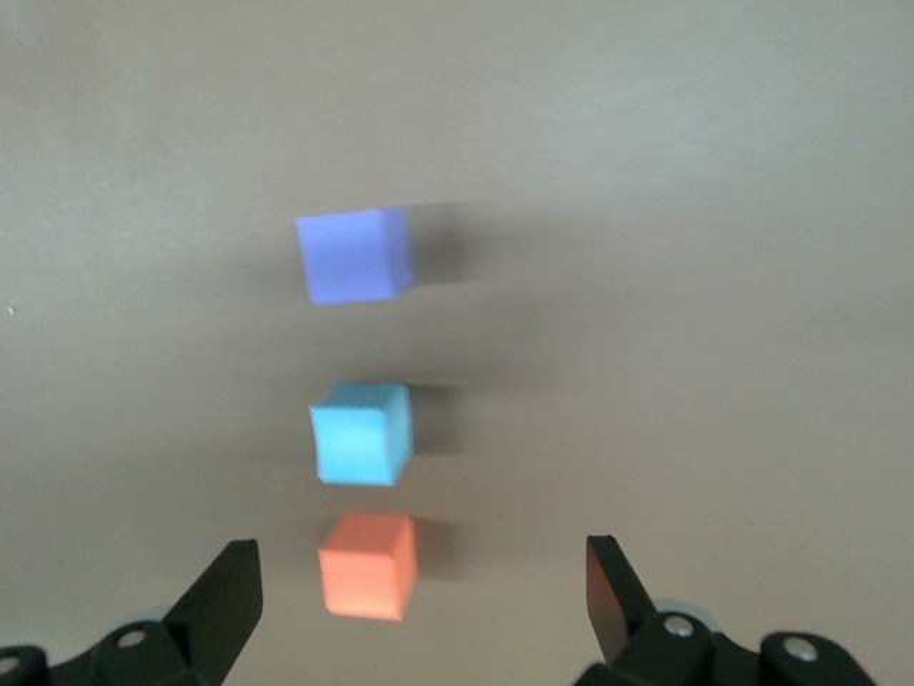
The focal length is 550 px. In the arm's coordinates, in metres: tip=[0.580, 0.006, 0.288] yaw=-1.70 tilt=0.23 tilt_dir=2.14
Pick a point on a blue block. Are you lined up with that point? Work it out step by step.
Blue block: at (363, 422)
Spot straight below the gripper: (507, 326)
Gap right in the image ≈ -0.102 m
Gap up in the image ≈ -0.063 m
Image right, in the arm's axes = (cos(yaw), sin(yaw)) = (cos(-1.70), sin(-1.70)) = (-0.129, -0.992)
Image up, in the arm's axes = (-sin(yaw), cos(yaw)) = (0.992, -0.129)
Move = gap right × image right + gap up × image up = -0.102 × (-0.129, -0.992) + (-0.063) × (0.992, -0.129) = (-0.049, 0.109) m
Goal = tip + move = (0.580, 0.006) + (-0.049, 0.109) = (0.531, 0.115) m
Distance to move = √((-0.049)² + 0.109²) = 0.120 m
Lined up (within 0.02 m)? 0.120 ≥ 0.02, so no
